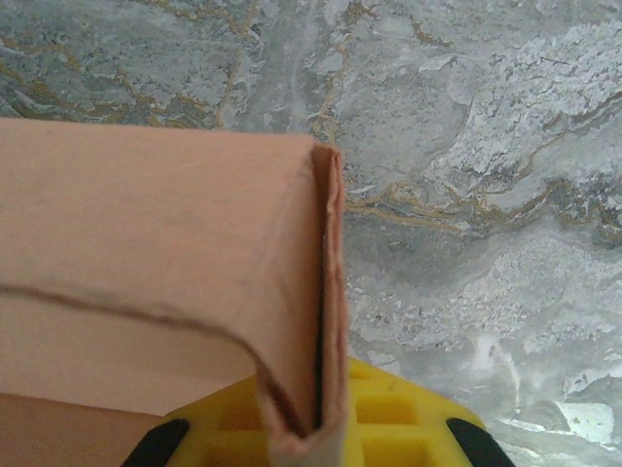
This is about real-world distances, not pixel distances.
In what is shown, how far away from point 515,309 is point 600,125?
8.9 centimetres

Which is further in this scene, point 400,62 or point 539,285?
point 539,285

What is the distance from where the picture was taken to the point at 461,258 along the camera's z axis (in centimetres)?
16.3

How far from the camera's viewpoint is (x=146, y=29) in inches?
5.30

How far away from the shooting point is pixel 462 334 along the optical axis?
16.7cm

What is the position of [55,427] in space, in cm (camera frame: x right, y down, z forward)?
(-9.6, 7.2, 14.0)

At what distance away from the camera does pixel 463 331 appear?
16.7 centimetres

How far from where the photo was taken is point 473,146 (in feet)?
0.517

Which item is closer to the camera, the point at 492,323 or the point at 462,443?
the point at 462,443

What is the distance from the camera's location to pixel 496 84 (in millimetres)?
156

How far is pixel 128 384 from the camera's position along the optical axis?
13.4cm

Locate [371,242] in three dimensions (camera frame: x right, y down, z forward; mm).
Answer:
(24, 4, 156)

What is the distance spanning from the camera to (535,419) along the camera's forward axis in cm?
17.8

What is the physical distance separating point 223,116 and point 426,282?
107 mm

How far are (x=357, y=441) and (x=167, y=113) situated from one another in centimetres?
12.6

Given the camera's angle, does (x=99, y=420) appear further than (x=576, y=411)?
No

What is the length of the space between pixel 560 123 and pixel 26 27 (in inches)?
8.22

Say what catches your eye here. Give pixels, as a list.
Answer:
- paper box (147, 214)
